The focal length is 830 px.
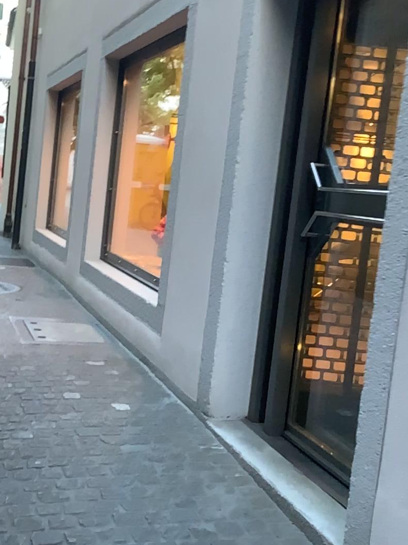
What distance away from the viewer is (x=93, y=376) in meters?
4.40

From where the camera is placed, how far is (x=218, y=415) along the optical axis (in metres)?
3.79

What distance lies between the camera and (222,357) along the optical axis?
150 inches

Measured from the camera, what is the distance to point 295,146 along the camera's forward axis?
145 inches

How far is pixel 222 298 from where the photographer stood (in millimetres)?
3835

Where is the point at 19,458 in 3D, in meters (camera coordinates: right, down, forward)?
(-0.70, 0.71, 3.18)

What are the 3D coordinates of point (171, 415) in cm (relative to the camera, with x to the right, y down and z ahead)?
(-15, 66, 386)

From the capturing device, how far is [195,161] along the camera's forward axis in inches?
170

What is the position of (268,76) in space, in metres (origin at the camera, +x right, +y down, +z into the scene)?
(0.29, -0.88, 3.67)

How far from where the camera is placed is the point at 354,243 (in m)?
3.80

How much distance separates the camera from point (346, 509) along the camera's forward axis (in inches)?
99.9

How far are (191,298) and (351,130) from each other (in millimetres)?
1141

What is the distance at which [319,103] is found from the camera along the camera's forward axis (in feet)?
11.7
